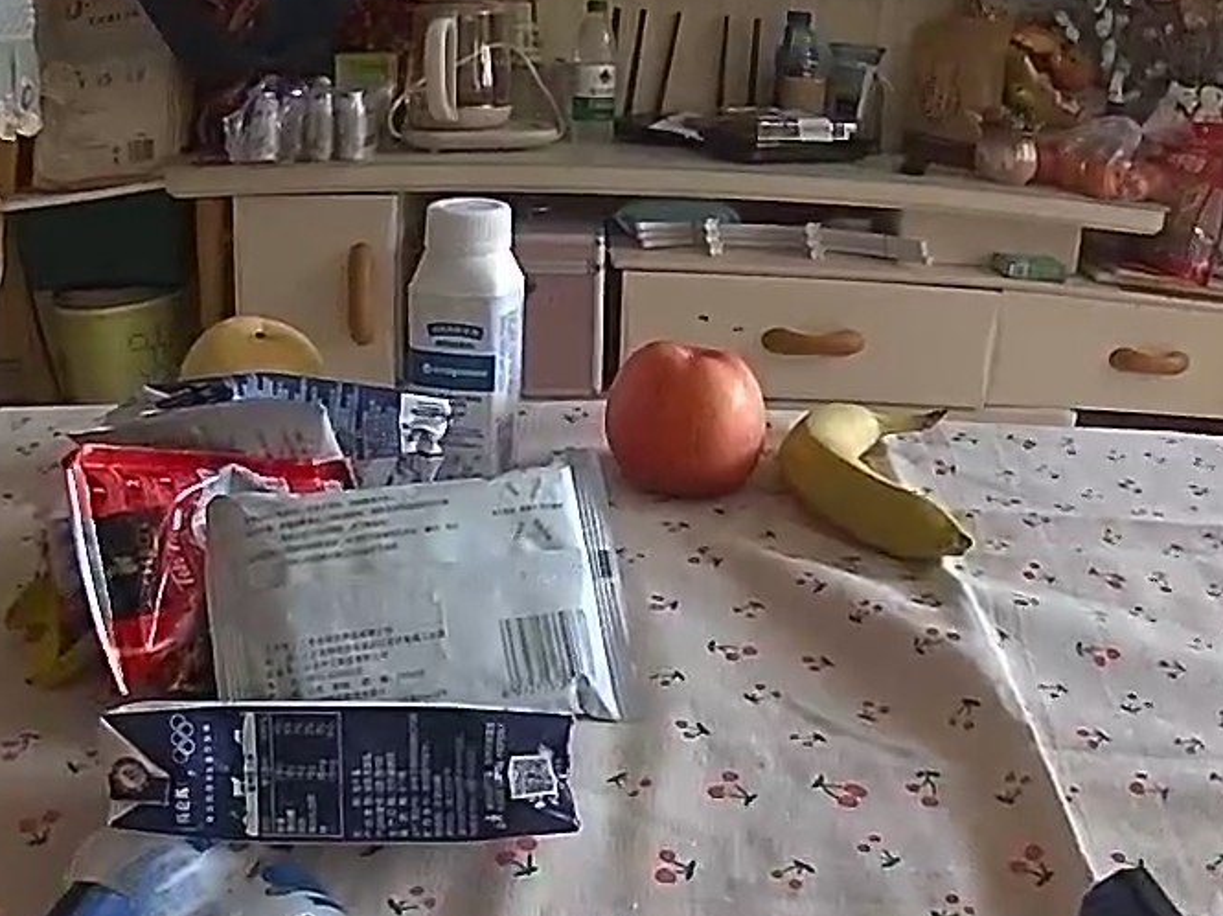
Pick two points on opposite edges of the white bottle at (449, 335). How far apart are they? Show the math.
Real size ≈ 5.4 cm
Edges: (407, 333), (521, 339)
Size in pixels = √((521 − 407)² + (339 − 333)²) = 114 px
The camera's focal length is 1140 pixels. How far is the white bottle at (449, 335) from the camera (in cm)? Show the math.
Distance from the camera = focal length × real size ÷ size in pixels = 1140 × 5.4 ÷ 114 = 54.0 cm
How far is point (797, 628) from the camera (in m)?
0.444
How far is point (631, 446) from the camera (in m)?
0.535
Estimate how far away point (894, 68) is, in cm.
167.0
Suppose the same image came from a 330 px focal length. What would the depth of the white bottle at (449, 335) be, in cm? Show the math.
Distance from the camera = focal length × real size ÷ size in pixels = 330 × 5.4 ÷ 114 = 15.6 cm
